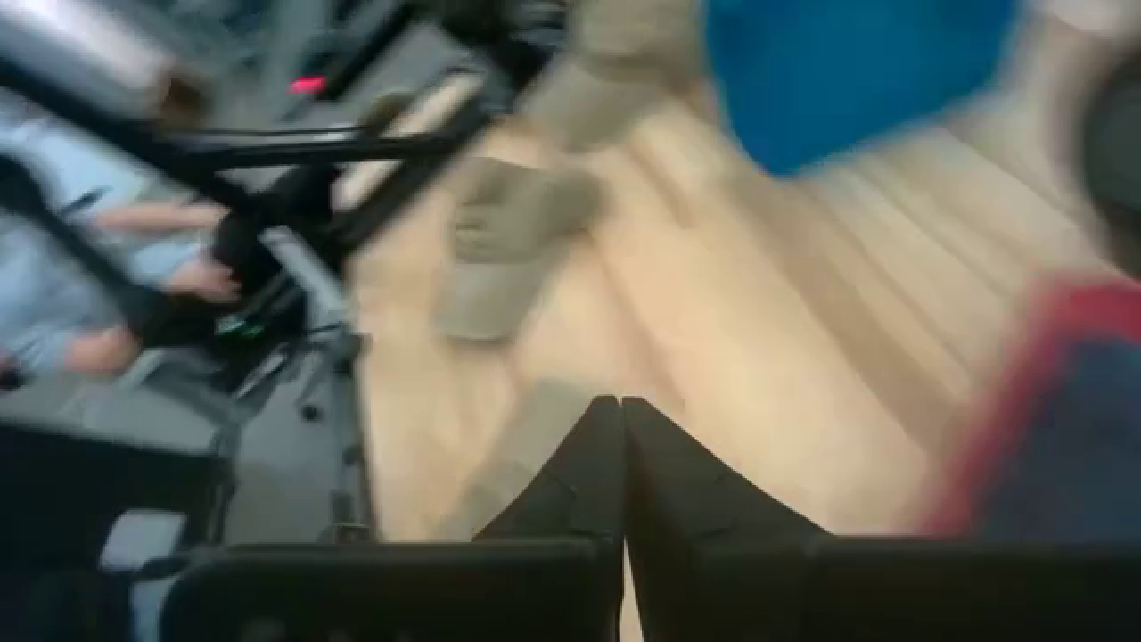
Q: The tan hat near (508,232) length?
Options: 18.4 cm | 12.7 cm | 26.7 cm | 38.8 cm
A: 18.4 cm
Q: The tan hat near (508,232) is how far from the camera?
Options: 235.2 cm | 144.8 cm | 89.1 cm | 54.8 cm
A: 54.8 cm
